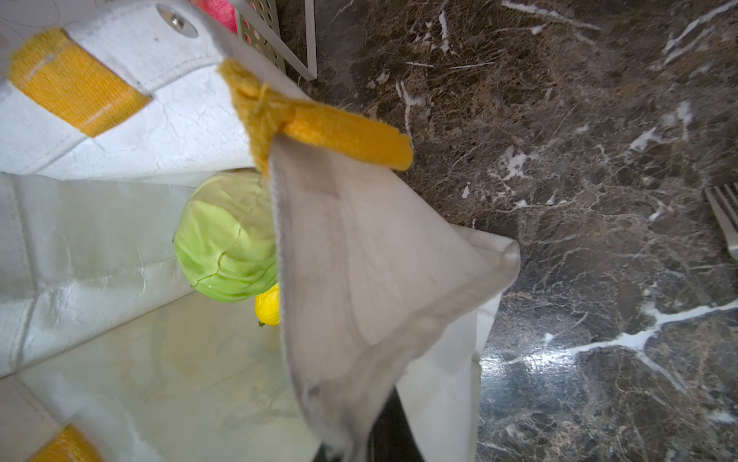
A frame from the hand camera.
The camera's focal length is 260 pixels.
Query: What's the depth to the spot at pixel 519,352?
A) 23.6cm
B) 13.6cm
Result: A
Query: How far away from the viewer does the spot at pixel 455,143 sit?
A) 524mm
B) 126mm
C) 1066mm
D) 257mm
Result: D
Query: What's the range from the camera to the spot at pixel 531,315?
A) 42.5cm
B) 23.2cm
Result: B
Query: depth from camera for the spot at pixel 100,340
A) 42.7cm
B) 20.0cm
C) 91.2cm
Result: B
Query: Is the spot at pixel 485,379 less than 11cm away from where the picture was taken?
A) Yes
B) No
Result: B
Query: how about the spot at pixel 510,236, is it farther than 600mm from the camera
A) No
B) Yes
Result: A
